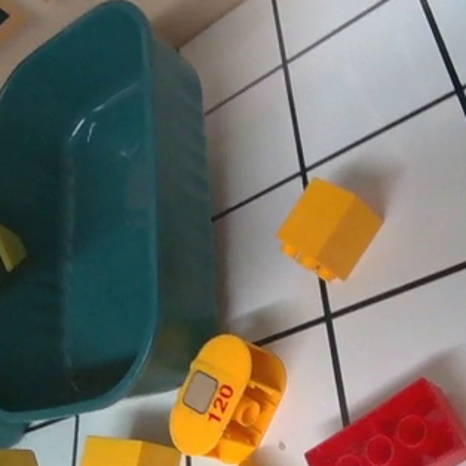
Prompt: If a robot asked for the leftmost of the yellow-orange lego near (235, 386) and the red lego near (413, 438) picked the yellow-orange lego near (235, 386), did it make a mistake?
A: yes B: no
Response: B

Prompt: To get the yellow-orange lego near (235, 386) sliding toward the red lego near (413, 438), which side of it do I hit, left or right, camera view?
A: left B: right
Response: A

